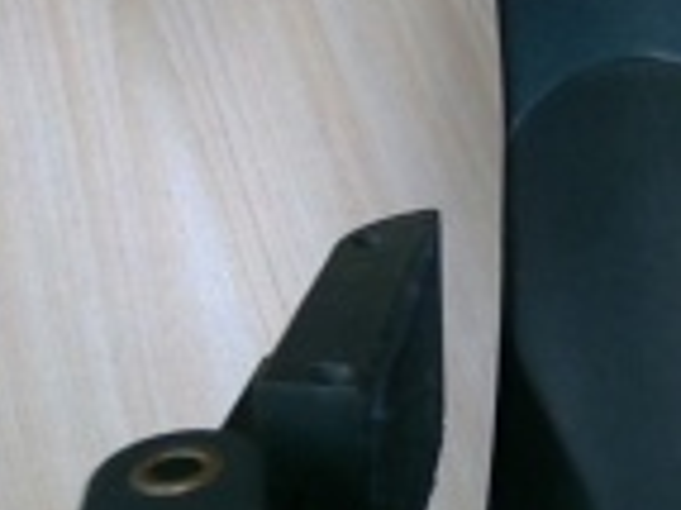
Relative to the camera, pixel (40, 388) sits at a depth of 22 centimetres.
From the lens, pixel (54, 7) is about 25 centimetres away.
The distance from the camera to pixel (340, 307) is 9 centimetres.
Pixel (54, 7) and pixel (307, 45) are 6 centimetres apart.
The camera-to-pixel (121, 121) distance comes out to 23 centimetres.
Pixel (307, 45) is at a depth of 23 centimetres.
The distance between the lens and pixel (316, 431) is 8 centimetres.
